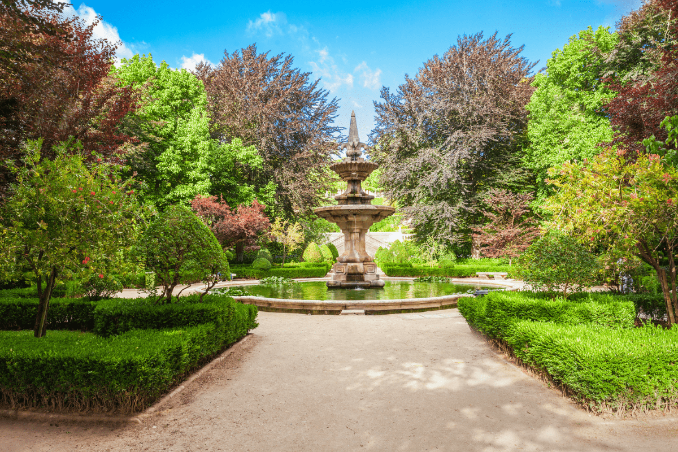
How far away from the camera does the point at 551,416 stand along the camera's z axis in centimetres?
390

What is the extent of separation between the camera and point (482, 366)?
5.53m

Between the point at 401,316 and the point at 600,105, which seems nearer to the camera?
the point at 401,316

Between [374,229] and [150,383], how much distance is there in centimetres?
5794

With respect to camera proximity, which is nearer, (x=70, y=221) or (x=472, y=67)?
(x=70, y=221)

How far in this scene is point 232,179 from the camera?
2488cm

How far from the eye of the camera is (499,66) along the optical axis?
2381 cm

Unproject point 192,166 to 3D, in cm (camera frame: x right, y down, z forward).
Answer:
(-928, -379, 2259)

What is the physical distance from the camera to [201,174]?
73.3ft

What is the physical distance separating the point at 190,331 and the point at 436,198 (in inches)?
917

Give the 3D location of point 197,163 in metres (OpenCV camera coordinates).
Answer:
(-8.84, -3.94, 22.22)

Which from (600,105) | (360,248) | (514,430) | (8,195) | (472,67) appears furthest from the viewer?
(472,67)

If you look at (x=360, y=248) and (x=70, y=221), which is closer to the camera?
(x=70, y=221)

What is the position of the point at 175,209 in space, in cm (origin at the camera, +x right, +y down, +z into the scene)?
(-286, -29, 624)

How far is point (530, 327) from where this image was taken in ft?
16.8

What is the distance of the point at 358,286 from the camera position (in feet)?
43.3

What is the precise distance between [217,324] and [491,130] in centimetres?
2181

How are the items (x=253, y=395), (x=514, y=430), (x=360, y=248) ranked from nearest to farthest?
(x=514, y=430) → (x=253, y=395) → (x=360, y=248)

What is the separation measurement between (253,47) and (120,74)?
928cm

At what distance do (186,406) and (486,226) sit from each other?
72.0 ft

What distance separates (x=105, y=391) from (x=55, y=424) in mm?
533

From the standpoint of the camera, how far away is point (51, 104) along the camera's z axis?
8.83 metres

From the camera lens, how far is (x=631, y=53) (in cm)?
1834
